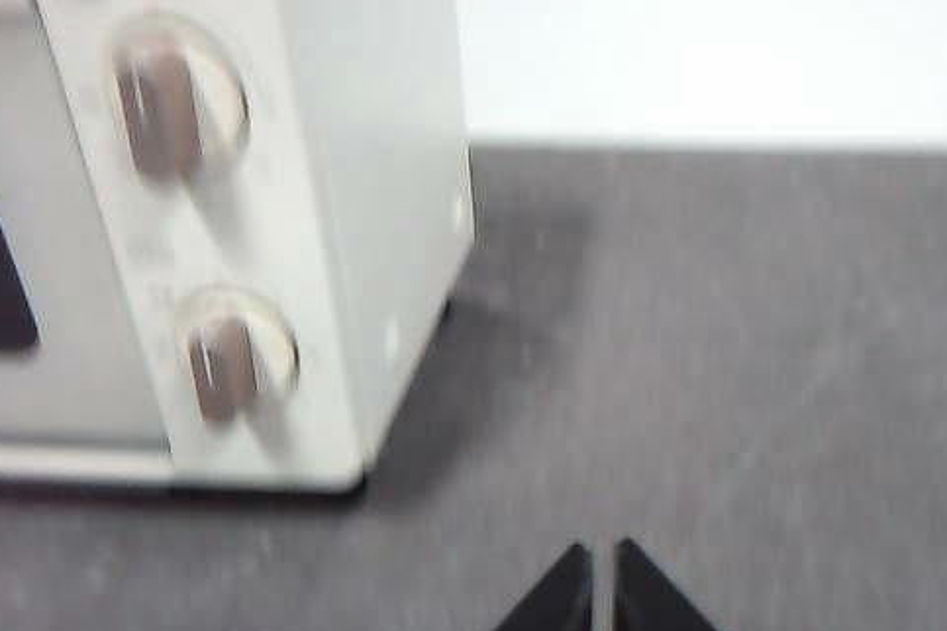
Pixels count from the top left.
Is the dials sitting left or right of the fingertips? Tell me briefly.
=> Pretty sure it's left.
Camera distance of the dials? Tell me briefly.
=> Its depth is about 22.3 centimeters.
To have my jaws aim straight at the dials, which way in my camera view: up or down? Tell me briefly.
=> Up, in its own frame.
